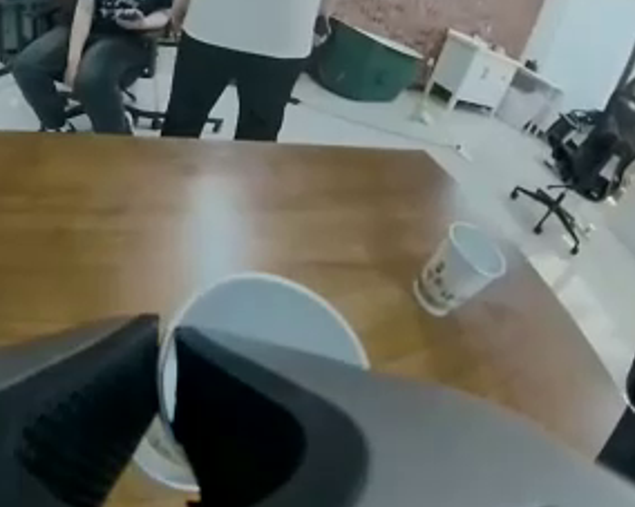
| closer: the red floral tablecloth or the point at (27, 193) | Not in frame |
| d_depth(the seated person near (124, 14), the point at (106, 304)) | 73 cm |
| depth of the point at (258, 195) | 45 cm |
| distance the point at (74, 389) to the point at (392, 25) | 402 cm |
